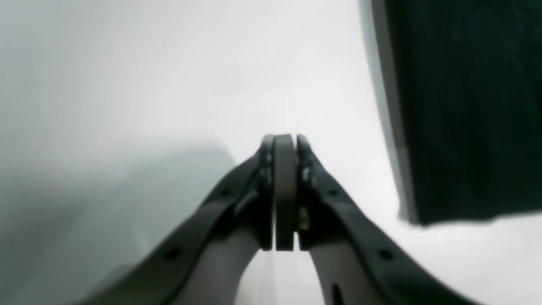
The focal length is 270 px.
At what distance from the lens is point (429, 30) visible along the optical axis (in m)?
0.17

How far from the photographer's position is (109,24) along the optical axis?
6.26 inches

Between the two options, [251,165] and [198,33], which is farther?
[198,33]

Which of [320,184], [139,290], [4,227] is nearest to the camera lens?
[139,290]

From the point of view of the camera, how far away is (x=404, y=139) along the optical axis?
168 millimetres

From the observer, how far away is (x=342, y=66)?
170 millimetres

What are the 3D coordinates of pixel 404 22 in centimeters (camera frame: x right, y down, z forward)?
(8.7, -8.5, 17.4)

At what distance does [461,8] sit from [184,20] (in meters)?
0.18

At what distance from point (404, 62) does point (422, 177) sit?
7.5 centimetres

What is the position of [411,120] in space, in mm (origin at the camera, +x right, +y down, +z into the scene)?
(90, -20, 169)

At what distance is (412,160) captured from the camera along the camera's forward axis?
167 millimetres

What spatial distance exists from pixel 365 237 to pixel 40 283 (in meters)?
0.17

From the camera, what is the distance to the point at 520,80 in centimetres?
17.4

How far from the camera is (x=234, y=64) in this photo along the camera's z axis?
0.17 meters

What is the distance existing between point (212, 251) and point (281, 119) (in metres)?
0.11

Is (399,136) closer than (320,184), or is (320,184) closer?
(320,184)

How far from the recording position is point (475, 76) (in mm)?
173

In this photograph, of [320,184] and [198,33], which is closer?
[320,184]

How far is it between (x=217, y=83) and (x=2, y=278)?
0.503 feet

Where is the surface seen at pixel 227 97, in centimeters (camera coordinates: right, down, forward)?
(-2.6, -3.2, 16.3)

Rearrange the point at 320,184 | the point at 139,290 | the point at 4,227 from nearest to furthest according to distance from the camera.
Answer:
the point at 139,290 < the point at 320,184 < the point at 4,227

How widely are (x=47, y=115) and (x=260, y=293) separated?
15.4 cm

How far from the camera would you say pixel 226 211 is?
78mm
